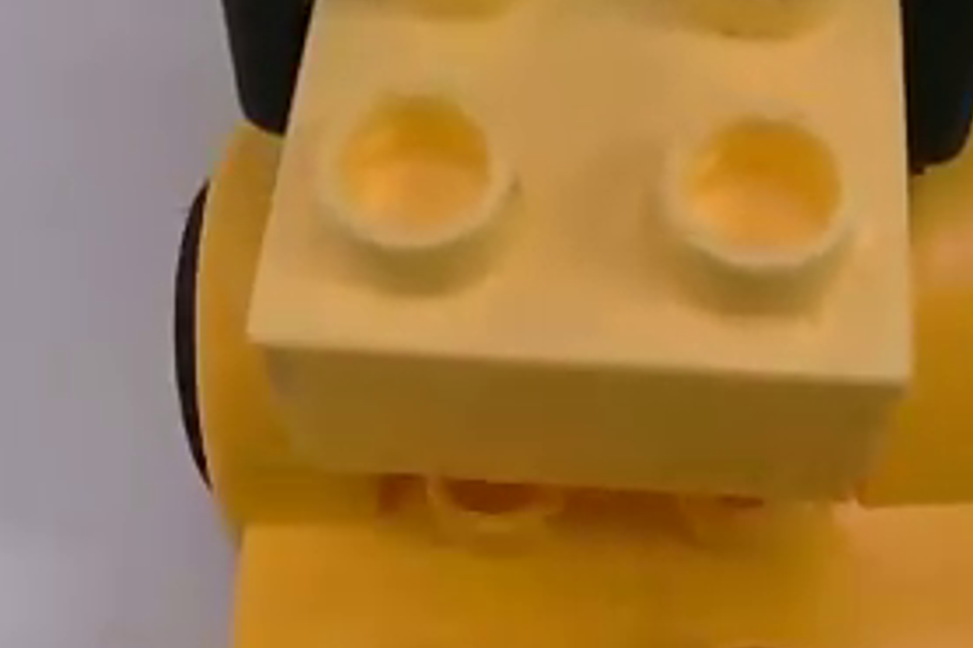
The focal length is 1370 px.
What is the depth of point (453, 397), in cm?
6.8
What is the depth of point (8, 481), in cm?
11.6
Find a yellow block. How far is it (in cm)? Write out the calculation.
Pixel: (586, 239)
Edges: (290, 128), (902, 158)
Apparent span = sqrt((902 - 290)^2 + (158 - 128)^2) = 613 px
Real span: about 3.1 cm
Distance from the camera = focal length * real span / apparent span = 1370 * 3.1 / 613 = 6.9 cm
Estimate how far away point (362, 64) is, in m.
0.072
